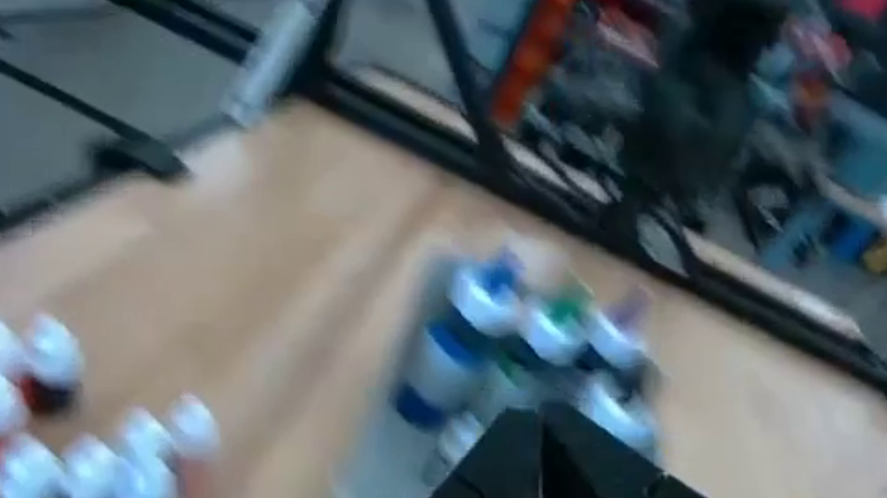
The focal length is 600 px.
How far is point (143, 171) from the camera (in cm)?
41.6
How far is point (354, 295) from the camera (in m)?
0.410
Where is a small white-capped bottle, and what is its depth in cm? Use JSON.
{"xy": [50, 387], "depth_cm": 24.8}
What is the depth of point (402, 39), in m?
3.180
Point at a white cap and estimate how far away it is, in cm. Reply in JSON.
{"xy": [54, 347], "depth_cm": 24.1}
